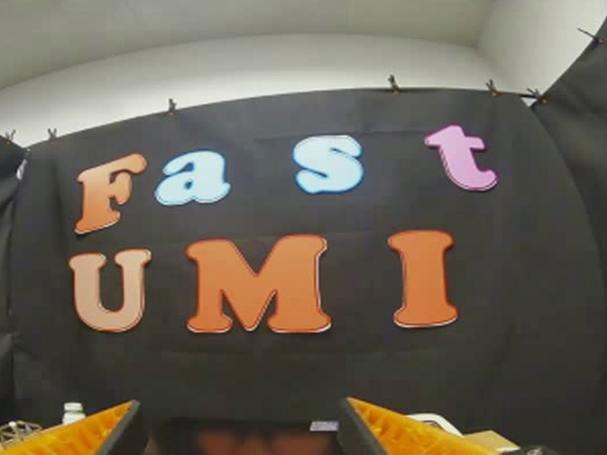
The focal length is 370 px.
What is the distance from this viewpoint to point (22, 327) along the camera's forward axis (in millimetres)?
876

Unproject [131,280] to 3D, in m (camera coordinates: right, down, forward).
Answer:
(-0.452, 0.155, 0.899)

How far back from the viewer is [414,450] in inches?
3.59

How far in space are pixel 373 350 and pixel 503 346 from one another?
347 mm

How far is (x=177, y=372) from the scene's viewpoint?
2.664ft

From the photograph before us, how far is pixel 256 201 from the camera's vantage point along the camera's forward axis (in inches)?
36.72

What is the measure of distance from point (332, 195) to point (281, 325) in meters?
0.383

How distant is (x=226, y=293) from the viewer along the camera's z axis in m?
0.861

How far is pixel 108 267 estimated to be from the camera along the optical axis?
2.994 ft

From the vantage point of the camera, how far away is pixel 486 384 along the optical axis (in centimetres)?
76.0

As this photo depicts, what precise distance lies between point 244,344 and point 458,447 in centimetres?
79.5

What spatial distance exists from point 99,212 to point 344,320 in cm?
76.5

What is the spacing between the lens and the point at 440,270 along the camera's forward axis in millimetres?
852

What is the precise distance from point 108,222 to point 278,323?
22.85 inches

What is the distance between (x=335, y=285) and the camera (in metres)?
0.852

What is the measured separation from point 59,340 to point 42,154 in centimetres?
75.4

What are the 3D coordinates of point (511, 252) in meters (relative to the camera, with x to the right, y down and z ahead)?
(0.549, 0.057, 0.856)

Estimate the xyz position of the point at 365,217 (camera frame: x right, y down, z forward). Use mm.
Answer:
(153, -31, 903)
